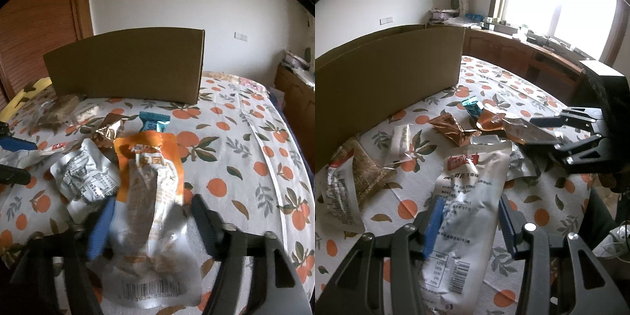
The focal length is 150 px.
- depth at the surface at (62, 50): 17.2 centimeters
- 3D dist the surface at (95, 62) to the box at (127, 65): 5.8 centimeters
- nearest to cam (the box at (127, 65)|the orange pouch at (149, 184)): the orange pouch
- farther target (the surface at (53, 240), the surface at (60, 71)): the surface at (60, 71)
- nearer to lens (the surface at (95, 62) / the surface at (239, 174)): the surface at (239, 174)
